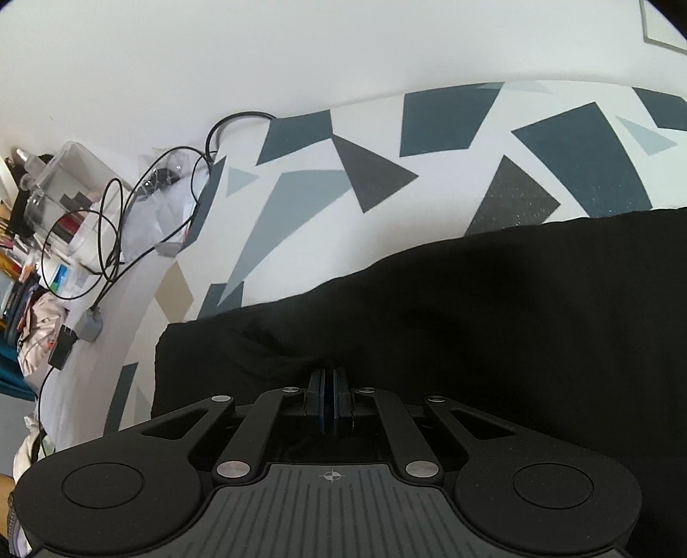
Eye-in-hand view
* **the point at (348, 156) distance from lens (cm):** 29.7
* **more distant of the point at (141, 98) / the point at (279, 211):** point at (141, 98)
* **greater camera distance (the point at (485, 175), the point at (357, 218)):** point at (357, 218)
* **proximity winner the point at (475, 169) vs the point at (71, 290):** point at (475, 169)
* **estimated 3D distance, the point at (357, 218) to the point at (141, 98) (cm):** 42.6
